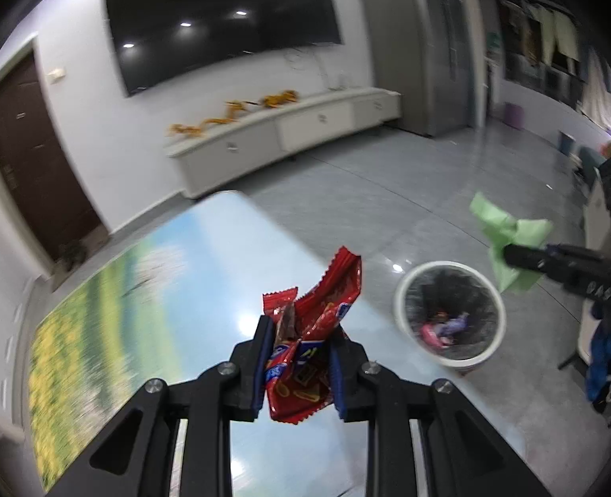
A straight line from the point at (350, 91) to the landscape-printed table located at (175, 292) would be 1898 millimetres long.
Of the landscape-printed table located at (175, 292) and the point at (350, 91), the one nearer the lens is the landscape-printed table located at (175, 292).
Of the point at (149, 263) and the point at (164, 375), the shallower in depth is the point at (164, 375).
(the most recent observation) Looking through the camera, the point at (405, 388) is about 71 millimetres away.
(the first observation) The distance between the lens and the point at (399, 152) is 1566 millimetres.
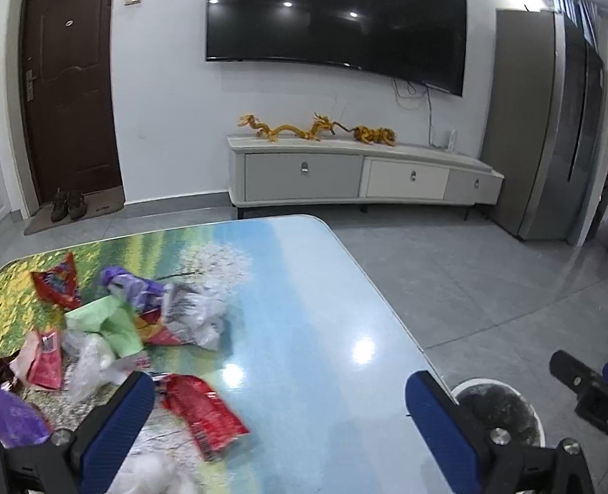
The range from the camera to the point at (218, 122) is 1426 millimetres.
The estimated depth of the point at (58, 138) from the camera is 1576 millimetres.
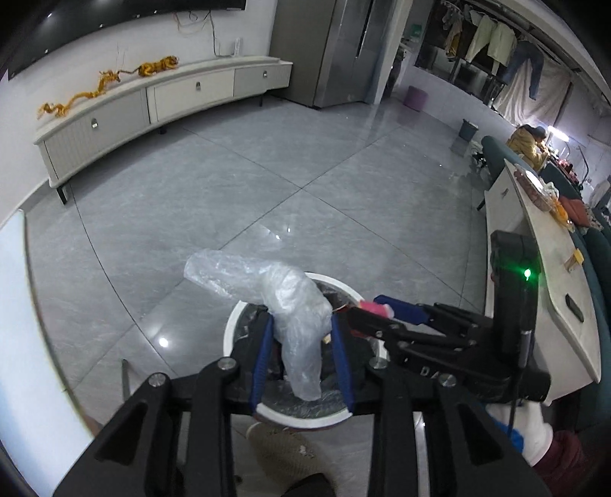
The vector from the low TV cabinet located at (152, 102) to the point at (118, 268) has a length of 901 millimetres.
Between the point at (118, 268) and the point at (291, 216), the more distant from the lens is the point at (291, 216).
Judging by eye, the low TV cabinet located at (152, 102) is 843 millimetres from the camera.
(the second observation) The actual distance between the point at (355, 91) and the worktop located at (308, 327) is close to 1603 millimetres.
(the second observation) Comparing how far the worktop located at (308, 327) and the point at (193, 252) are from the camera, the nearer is the worktop located at (308, 327).
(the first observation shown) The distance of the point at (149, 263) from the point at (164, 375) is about 202 millimetres.
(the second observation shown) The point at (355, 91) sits 1533 millimetres from the camera.
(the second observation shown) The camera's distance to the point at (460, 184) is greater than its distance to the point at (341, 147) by 313 millimetres.
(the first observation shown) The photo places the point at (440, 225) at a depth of 966 millimetres.
